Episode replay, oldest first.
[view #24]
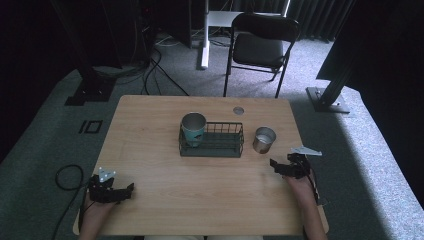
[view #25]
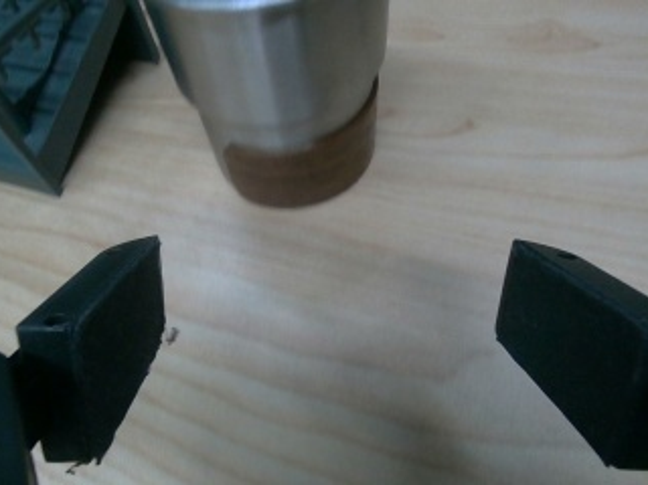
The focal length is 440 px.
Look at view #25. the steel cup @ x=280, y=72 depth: 4.7 inches
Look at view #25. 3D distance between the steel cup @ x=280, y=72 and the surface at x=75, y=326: 3.4 inches
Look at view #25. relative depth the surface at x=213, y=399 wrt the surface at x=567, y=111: -2.1 inches
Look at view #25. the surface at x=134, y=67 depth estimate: 8.8 inches
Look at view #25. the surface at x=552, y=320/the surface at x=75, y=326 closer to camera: the surface at x=75, y=326
